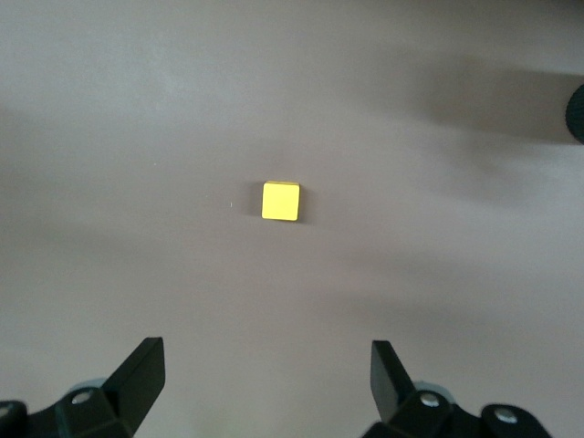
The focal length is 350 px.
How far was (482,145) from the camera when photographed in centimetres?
51.7

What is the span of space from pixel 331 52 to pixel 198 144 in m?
0.23

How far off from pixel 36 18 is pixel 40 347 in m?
0.52

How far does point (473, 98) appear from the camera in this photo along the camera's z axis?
50.6cm

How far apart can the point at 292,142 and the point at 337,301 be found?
25.9 cm

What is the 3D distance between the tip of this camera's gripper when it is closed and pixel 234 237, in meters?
0.40

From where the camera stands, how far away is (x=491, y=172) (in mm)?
524

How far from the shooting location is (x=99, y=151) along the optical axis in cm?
53.3

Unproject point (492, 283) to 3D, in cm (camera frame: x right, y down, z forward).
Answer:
(31.3, 10.0, 55.5)

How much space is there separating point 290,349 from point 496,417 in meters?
0.52

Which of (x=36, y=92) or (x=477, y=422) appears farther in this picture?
(x=36, y=92)

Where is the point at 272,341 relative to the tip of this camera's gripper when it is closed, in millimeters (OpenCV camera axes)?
(-25, 141, 419)

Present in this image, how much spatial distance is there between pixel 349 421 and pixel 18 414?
23.80 inches

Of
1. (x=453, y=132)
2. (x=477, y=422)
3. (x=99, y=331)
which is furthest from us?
(x=99, y=331)

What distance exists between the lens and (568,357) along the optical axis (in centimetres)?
57.4

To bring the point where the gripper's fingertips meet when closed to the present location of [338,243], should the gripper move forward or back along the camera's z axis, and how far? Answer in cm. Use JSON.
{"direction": "forward", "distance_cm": 38.6}

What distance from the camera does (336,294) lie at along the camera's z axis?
0.56m

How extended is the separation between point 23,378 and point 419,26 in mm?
852

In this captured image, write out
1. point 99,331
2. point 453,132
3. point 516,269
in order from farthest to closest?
point 99,331 → point 516,269 → point 453,132

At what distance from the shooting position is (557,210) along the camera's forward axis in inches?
20.92

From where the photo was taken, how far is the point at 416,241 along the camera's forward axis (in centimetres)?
54.6

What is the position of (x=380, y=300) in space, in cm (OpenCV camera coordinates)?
(13.7, 12.8, 56.5)

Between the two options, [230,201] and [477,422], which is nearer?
[477,422]

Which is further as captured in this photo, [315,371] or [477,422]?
[315,371]

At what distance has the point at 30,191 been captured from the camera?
54.7 cm

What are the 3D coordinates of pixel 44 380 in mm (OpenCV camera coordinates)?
(-434, 277, 607)

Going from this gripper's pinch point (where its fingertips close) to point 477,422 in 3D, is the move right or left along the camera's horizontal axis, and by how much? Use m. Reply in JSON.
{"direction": "right", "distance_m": 0.064}
